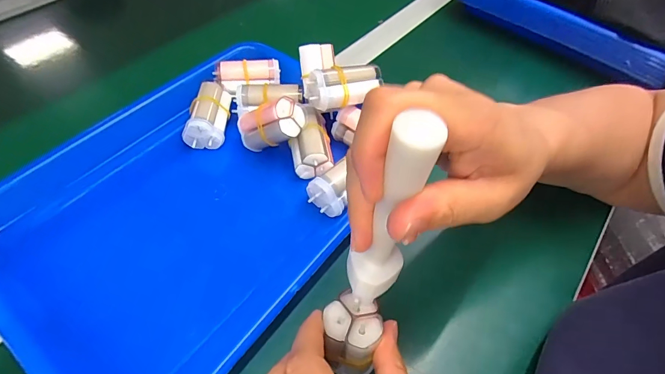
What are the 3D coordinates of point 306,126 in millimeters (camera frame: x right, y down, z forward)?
(-23, -54, 343)

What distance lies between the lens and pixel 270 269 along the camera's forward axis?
305mm

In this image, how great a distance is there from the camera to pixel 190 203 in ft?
1.095

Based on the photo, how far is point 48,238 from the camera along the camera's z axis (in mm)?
297

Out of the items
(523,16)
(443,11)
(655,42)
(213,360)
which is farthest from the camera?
(443,11)

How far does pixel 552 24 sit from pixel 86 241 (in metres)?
0.528

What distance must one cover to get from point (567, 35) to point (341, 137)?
0.303 m

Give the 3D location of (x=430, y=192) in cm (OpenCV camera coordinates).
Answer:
(4.0, 0.2, 15.5)

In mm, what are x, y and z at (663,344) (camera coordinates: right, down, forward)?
(168, 80, 193)

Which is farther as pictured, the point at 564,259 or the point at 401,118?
the point at 564,259

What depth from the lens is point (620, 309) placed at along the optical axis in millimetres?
222

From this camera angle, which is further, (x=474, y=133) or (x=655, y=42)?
(x=655, y=42)

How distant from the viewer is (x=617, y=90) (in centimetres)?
29.9

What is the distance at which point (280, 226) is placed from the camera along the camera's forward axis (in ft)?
1.070

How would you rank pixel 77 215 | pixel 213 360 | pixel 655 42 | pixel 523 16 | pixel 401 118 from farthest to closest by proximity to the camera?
pixel 523 16 > pixel 655 42 > pixel 77 215 > pixel 213 360 > pixel 401 118

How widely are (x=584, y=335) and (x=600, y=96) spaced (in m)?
0.178

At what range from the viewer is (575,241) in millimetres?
326

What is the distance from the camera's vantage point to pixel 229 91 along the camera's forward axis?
0.392 meters

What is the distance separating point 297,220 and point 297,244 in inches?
0.90

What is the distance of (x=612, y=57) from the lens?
0.421m

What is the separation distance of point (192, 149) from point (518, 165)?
0.292m

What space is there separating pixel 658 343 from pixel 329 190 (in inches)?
8.52

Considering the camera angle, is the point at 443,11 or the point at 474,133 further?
the point at 443,11
